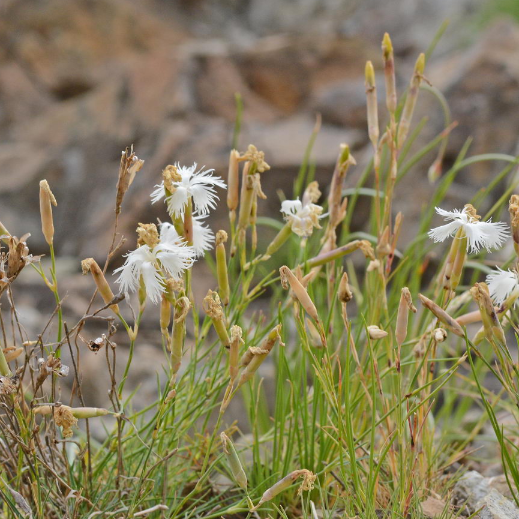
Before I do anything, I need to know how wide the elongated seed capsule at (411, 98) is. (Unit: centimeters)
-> 0.4 cm
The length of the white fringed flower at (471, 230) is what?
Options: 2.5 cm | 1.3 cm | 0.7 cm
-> 2.5 cm
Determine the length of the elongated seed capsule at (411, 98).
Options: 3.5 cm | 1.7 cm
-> 3.5 cm
